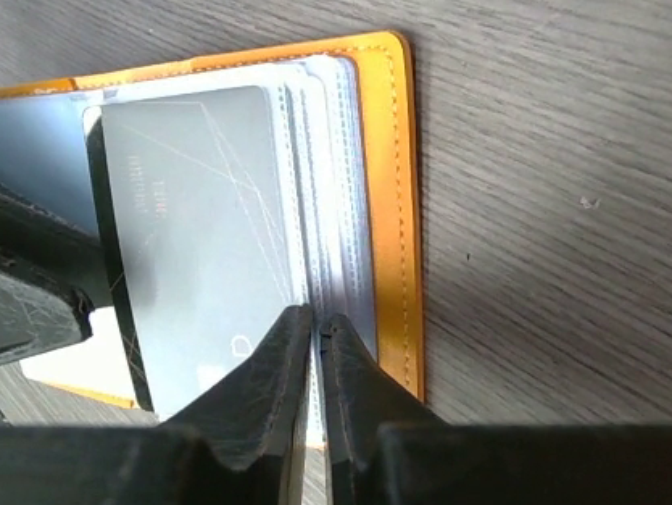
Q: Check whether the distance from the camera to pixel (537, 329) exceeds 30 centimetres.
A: No
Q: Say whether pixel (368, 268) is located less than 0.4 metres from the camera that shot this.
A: Yes
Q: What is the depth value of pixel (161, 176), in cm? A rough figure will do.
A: 16 centimetres
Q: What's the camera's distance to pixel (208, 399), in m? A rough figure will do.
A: 0.09 metres
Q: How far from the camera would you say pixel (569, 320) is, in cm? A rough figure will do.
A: 12 centimetres
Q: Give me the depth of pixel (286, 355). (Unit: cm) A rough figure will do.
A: 11 centimetres
